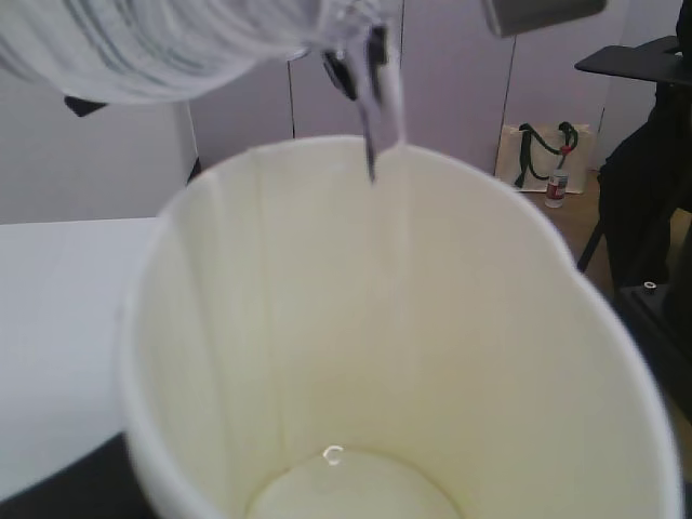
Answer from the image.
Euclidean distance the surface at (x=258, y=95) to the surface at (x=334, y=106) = 0.28 m
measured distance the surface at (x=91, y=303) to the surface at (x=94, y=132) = 0.90 m
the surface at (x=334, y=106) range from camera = 1.97 m
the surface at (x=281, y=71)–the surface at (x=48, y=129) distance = 1.07 m
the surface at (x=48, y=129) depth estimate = 0.96 m
